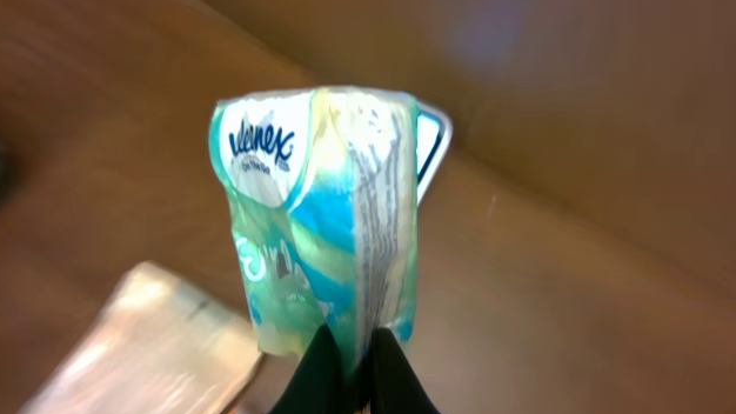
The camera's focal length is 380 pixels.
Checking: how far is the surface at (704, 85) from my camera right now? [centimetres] about 27.4cm
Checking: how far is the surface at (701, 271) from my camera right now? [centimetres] about 42.1cm
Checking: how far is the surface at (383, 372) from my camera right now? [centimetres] about 7.0cm
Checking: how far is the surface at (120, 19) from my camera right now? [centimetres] about 56.2cm
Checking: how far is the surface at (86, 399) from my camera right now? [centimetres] about 32.2cm
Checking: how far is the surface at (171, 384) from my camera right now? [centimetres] about 32.6cm
